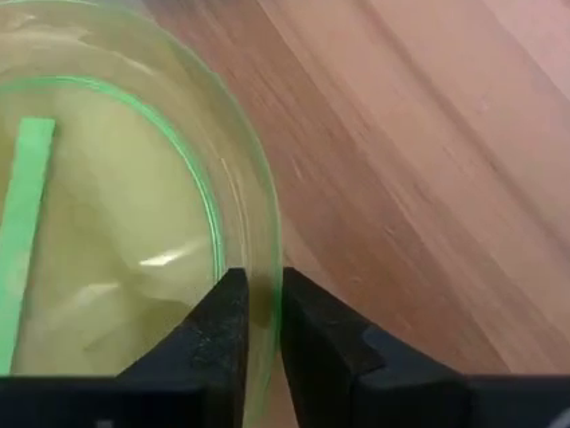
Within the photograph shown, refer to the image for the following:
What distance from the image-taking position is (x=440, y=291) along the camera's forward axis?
0.358 feet

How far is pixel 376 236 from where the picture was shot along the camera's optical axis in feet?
0.368

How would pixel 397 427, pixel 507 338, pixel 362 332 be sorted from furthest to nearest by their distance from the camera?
pixel 507 338 > pixel 362 332 > pixel 397 427

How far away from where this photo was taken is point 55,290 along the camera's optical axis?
11.6 centimetres

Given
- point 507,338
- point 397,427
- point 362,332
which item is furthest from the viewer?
point 507,338

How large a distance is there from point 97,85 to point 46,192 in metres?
0.035

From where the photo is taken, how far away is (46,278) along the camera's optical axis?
117 mm

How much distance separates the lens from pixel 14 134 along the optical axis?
0.123 meters

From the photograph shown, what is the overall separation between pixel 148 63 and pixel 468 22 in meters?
0.087

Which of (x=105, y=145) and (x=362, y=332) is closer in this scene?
(x=362, y=332)

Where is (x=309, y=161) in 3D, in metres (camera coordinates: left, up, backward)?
(-0.006, 0.014, -0.116)

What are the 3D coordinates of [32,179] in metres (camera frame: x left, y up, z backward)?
(0.075, 0.010, -0.121)

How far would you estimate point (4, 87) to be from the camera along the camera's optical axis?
0.126 metres

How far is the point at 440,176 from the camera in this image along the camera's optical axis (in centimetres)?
11.3

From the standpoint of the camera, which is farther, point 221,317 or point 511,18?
point 511,18

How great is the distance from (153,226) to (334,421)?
0.070m

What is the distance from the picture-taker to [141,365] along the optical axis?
0.060 m

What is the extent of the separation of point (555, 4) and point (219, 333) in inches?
4.50

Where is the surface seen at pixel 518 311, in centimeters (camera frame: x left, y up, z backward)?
(-5.3, -2.2, -10.7)

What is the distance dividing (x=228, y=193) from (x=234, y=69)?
0.036 m

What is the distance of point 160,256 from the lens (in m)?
0.114

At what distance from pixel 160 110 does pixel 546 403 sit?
109 millimetres

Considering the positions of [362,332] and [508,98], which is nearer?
[362,332]
